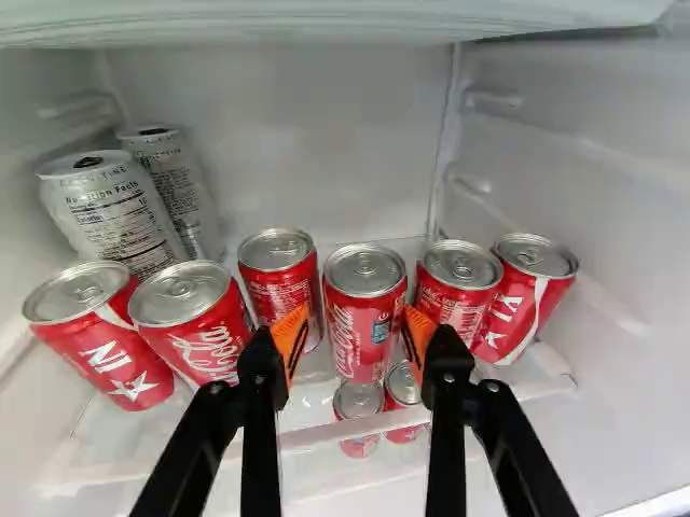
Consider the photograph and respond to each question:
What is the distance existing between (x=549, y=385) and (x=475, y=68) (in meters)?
0.328

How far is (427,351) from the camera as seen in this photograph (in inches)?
5.00

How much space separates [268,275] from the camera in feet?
0.555

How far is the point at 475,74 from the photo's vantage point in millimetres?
282

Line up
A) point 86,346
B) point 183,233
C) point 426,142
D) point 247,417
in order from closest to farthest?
point 247,417, point 86,346, point 183,233, point 426,142

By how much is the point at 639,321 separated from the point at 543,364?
0.265 ft

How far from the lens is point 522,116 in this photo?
230 millimetres

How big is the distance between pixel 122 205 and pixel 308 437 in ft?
0.661

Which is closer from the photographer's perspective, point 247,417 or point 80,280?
point 247,417

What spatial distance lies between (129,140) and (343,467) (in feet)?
1.292

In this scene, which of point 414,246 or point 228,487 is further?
point 414,246

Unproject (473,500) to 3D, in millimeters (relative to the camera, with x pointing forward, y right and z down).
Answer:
(302, 144, 278)

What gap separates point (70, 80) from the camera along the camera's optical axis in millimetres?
202

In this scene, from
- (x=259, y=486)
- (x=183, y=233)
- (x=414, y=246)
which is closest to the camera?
(x=259, y=486)

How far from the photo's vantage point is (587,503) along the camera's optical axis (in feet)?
0.687

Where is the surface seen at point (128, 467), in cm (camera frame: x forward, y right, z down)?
(16.3, -14.8, 13.1)

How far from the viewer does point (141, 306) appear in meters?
0.139

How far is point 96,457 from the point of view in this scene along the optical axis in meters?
0.170

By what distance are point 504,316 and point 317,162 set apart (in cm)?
27.7

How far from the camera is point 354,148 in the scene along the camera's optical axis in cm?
33.4

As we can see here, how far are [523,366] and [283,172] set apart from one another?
338 mm

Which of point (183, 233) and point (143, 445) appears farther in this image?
point (183, 233)

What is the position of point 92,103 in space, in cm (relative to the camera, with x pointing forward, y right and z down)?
(22.3, -23.7, -15.0)
